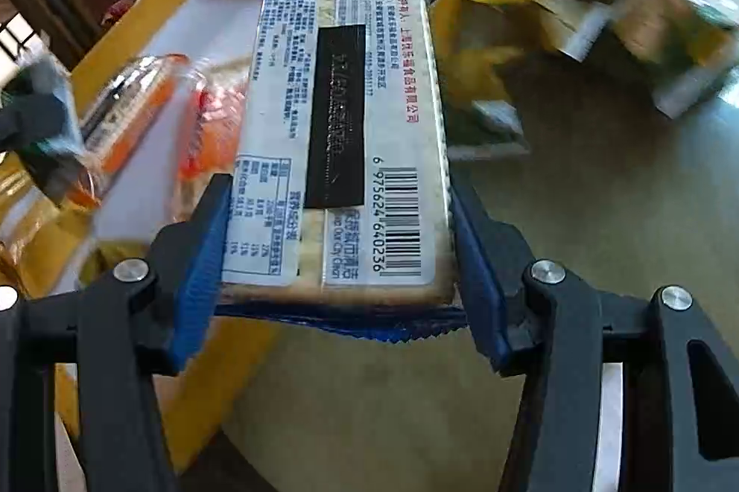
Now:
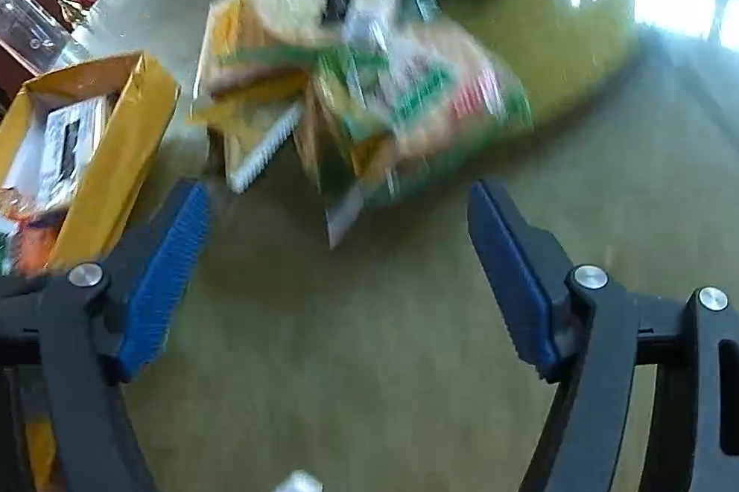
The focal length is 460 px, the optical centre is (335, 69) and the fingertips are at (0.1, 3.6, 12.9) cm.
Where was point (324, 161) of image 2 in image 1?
[668, 45]
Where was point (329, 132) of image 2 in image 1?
[676, 21]
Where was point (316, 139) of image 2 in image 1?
[664, 25]
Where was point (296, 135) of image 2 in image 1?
[616, 23]
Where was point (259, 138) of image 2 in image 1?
[578, 21]
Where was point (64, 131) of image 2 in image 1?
out of view
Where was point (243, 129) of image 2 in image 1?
[563, 10]
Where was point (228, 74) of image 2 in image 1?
out of view
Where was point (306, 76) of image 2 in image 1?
out of view
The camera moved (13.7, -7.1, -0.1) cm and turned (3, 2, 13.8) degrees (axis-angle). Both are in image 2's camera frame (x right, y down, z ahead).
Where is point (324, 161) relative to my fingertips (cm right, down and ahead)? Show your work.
In image 1: (668, 45)
Lens distortion: too large to triangulate
Depth by eye ≈ 17.0 cm
Right of the camera = (x - centre x) · depth / focal length = (324 - 335) · 17.0 / 460 = -0.4 cm
Down from the camera = (y - centre y) · depth / focal length = (161 - 69) · 17.0 / 460 = 3.4 cm
From the fingertips = (right, down, depth) - fingertips = (-0.4, 3.4, 17.0) - (0.1, 3.6, 12.9) = (-0.5, -0.2, 4.1) cm
Is that point where the fingertips would close? no
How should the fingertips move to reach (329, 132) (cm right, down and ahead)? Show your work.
In image 1: (676, 21)
Lens distortion: too large to triangulate
Depth by eye ≈ 17.0 cm
Right of the camera = (x - centre x) · depth / focal length = (329 - 335) · 17.0 / 460 = -0.2 cm
Down from the camera = (y - centre y) · depth / focal length = (132 - 69) · 17.0 / 460 = 2.3 cm
From the fingertips = (right, down, depth) - fingertips = (-0.2, 2.3, 17.0) - (0.1, 3.6, 12.9) = (-0.3, -1.3, 4.1) cm
Is that point where the fingertips would close? no
